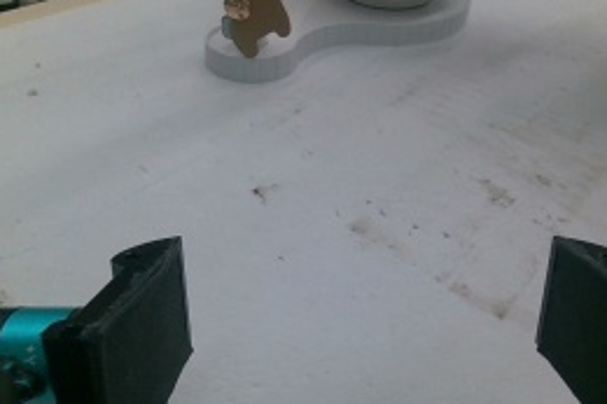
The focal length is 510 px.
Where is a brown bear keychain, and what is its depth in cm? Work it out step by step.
Pixel: (255, 17)
Edge pixels: (222, 21), (288, 21)
Size in the image = 288 − 222 = 66 px
Physical size ≈ 3.7 cm
Depth = focal length × physical size / size in the image = 510 × 3.7 / 66 = 28.6 cm
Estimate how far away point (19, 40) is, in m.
0.328
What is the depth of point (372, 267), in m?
0.209
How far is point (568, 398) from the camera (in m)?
0.173
